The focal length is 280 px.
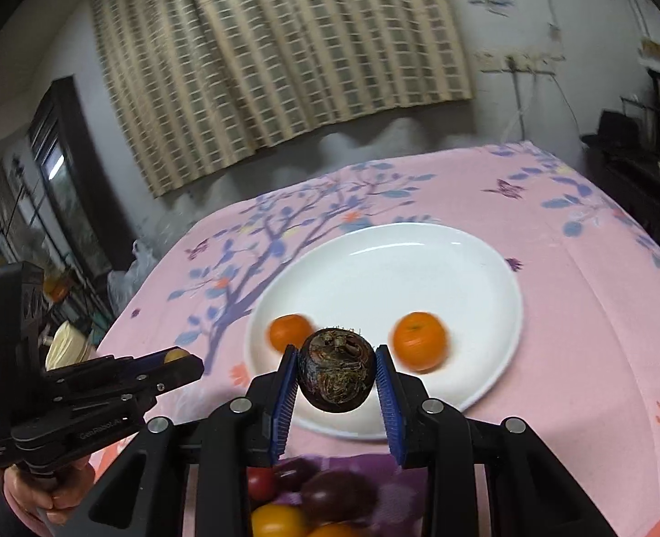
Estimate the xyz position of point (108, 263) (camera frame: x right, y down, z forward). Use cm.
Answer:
(-131.3, -4.8, 128.3)

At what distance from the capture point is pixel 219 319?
0.351m

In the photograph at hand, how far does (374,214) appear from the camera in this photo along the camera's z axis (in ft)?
1.412

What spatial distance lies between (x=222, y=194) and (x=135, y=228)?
715mm

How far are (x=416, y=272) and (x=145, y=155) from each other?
1.336 m

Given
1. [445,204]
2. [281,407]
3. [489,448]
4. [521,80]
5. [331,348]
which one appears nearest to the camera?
[489,448]

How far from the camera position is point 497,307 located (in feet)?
0.688

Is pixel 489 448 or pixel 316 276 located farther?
pixel 316 276

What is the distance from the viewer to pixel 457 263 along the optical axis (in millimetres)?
276

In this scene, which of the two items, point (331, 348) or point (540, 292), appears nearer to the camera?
point (331, 348)

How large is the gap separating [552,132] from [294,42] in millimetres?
1041

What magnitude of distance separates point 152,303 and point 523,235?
60.7 cm

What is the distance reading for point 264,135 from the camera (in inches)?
33.76

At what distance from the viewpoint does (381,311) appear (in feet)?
0.889

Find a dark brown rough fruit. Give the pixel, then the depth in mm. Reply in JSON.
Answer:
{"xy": [337, 371], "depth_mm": 103}

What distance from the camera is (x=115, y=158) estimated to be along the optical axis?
113.2cm

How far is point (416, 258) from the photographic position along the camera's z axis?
0.307m

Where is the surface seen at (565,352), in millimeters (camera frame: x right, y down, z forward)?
(187, 64, 157)
